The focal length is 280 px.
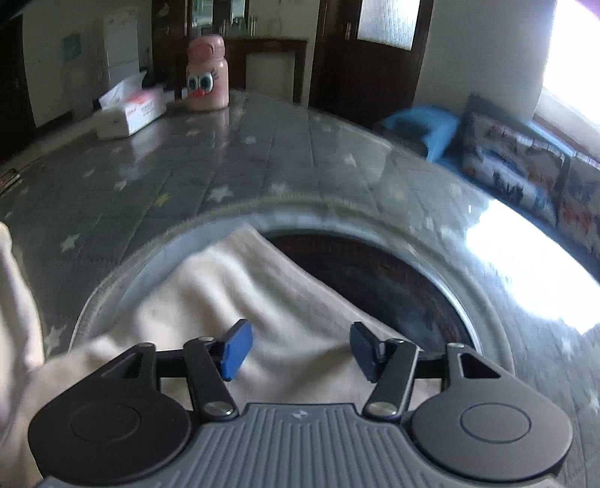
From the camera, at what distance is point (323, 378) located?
5.93 inches

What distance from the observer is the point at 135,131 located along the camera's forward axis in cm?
38.4

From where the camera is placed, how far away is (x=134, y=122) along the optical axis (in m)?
0.37

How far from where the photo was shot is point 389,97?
172.0cm

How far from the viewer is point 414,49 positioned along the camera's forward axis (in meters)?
1.36

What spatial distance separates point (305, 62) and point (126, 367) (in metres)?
2.40

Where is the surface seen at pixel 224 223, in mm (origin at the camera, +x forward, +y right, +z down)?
(238, -66, -33)

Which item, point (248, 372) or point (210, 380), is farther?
point (248, 372)

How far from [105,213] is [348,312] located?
0.25m

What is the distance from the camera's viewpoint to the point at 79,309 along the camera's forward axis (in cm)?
15.9

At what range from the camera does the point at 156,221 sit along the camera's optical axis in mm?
232

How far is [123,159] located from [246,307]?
30.7cm

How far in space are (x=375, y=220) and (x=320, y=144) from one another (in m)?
0.17

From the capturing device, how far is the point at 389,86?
66.12 inches

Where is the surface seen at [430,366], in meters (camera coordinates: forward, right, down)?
(0.080, 0.043, 0.035)

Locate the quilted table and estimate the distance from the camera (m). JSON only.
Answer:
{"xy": [233, 161], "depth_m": 0.314}

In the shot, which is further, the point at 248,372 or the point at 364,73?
the point at 364,73

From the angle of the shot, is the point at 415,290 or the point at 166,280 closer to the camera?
the point at 166,280
